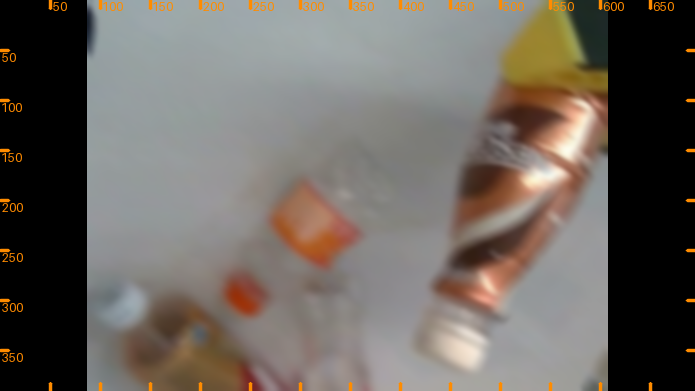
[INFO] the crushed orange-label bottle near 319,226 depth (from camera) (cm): 44.0
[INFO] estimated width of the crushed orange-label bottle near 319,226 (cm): 5.4
